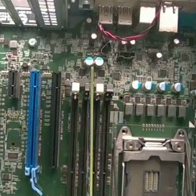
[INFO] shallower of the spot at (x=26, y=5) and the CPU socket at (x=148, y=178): spot at (x=26, y=5)
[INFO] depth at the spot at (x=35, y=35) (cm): 25.1
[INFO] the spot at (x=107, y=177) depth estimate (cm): 24.6
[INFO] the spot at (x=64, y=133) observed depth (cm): 24.7
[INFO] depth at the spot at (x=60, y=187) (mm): 242
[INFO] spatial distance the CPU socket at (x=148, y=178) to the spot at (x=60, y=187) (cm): 8.6
